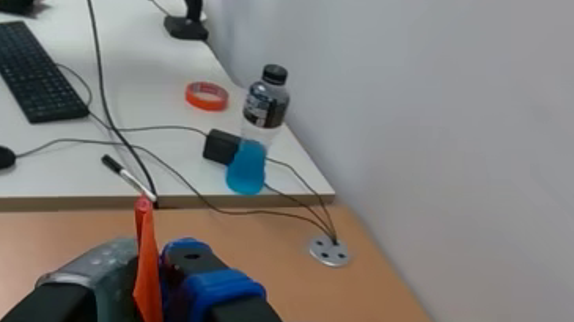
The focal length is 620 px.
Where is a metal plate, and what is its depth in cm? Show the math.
Location: (332, 255)
Edge pixels: (310, 243), (350, 261)
Size in pixels = √((350 − 310)² + (261 − 243)²) = 44 px
Physical size ≈ 7.0 cm
Distance from the camera = focal length × physical size / size in pixels = 620 × 7.0 / 44 = 98.6 cm
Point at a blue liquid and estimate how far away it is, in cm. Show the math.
Location: (246, 173)
Edge pixels: (244, 194), (248, 142)
Size in pixels = √((248 − 244)² + (194 − 142)²) = 52 px
Physical size ≈ 8.9 cm
Distance from the camera = focal length × physical size / size in pixels = 620 × 8.9 / 52 = 106.1 cm
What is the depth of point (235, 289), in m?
0.102
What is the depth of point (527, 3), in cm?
73.8
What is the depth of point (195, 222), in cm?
98.5
